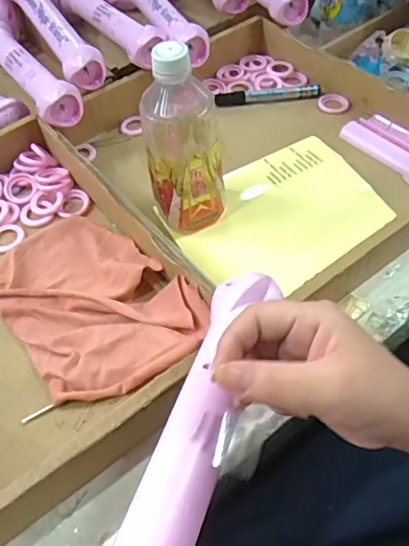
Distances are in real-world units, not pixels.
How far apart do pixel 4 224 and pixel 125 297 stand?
172 mm

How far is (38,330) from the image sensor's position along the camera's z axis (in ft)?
1.48

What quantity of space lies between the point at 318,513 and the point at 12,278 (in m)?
0.35

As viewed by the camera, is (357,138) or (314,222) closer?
(314,222)

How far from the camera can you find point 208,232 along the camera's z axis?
0.52 m

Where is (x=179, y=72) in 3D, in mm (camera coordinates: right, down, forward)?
(-20, -159, 397)

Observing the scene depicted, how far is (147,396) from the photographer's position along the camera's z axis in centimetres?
36.4

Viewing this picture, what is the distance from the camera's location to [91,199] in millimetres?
550

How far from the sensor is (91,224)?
0.53 metres

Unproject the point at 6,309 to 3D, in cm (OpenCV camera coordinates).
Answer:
(-17.9, 3.3, 45.7)

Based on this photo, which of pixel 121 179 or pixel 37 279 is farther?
pixel 121 179

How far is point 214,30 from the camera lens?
670 mm

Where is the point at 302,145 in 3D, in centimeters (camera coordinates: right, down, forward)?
(11.2, -14.6, 57.8)

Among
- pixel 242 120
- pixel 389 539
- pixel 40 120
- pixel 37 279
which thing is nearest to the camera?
pixel 389 539

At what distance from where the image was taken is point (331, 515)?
1.464 ft

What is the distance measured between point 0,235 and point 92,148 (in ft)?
0.53

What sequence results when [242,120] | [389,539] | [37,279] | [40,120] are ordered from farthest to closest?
[242,120] > [40,120] > [37,279] > [389,539]

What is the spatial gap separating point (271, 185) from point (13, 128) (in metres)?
0.30

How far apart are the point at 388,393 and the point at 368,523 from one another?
0.23 meters

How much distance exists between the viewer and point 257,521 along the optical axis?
45.9cm

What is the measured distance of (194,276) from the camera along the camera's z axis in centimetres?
42.7

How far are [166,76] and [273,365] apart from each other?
25.4 cm

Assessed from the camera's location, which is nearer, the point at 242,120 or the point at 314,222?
the point at 314,222
